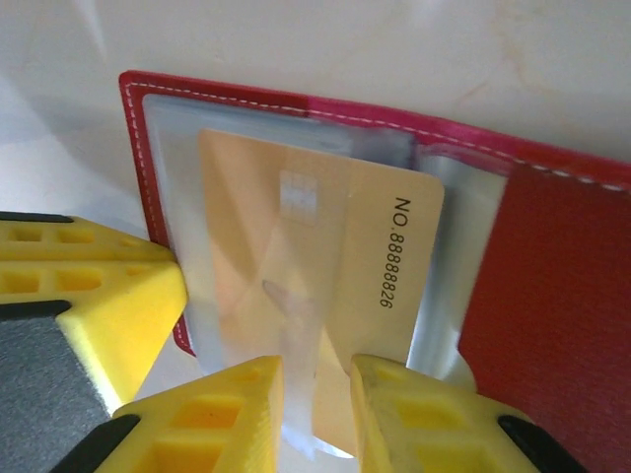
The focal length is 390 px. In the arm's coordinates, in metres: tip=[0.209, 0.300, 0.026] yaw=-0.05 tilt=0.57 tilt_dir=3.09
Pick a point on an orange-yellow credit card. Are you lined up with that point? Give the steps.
Orange-yellow credit card: at (325, 276)
Going straight down, the gripper lands at: (334, 357)
Offset right in the image ≈ -0.003 m
Offset up in the image ≈ 0.023 m
Image right, in the arm's axes = (cos(yaw), sin(yaw)) = (cos(-0.05), sin(-0.05)) = (0.999, -0.050)
Image up, in the arm's axes = (-sin(yaw), cos(yaw)) = (0.050, 0.999)
Move = offset right · image right + offset up · image up = -0.003 · (0.999, -0.050) + 0.023 · (0.050, 0.999) = (-0.002, 0.023) m
New position = tip + move = (0.209, 0.300) + (-0.002, 0.023) = (0.207, 0.323) m
Length of the move = √((-0.002)² + 0.023²) = 0.023 m
Lined up (within 0.02 m)? 0.023 ≥ 0.02, so no
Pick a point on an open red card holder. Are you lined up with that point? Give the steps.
Open red card holder: at (552, 286)
Going straight down, the gripper lands at: (334, 357)
Offset right in the image ≈ 0.041 m
Offset up in the image ≈ 0.036 m
Image right, in the arm's axes = (cos(yaw), sin(yaw)) = (cos(-0.05), sin(-0.05)) = (0.999, -0.050)
Image up, in the arm's axes = (-sin(yaw), cos(yaw)) = (0.050, 0.999)
Move = offset right · image right + offset up · image up = 0.041 · (0.999, -0.050) + 0.036 · (0.050, 0.999) = (0.043, 0.034) m
New position = tip + move = (0.209, 0.300) + (0.043, 0.034) = (0.252, 0.334) m
Length of the move = √(0.043² + 0.034²) = 0.055 m
Lined up (within 0.02 m)? 0.055 ≥ 0.02, so no
